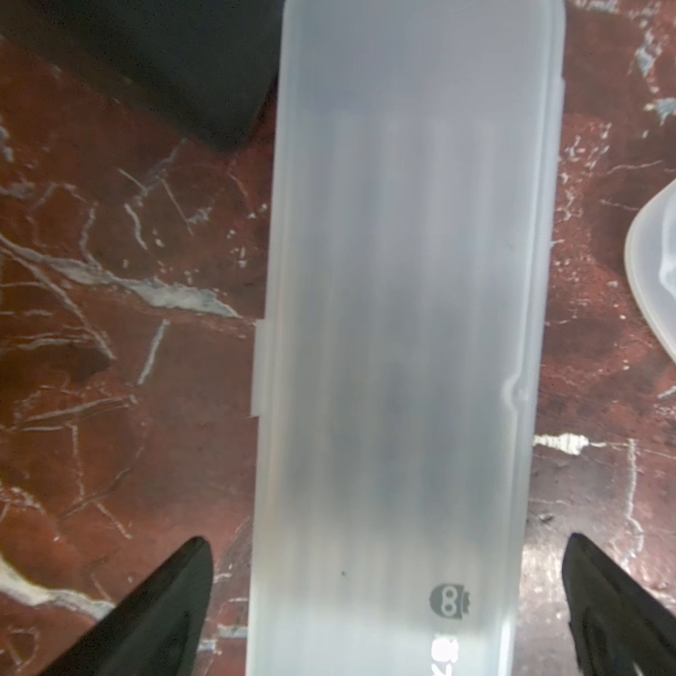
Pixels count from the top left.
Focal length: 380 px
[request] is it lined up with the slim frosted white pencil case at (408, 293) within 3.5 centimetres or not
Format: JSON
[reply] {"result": false}
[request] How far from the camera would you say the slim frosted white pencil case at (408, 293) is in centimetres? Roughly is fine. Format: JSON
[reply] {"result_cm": 11}
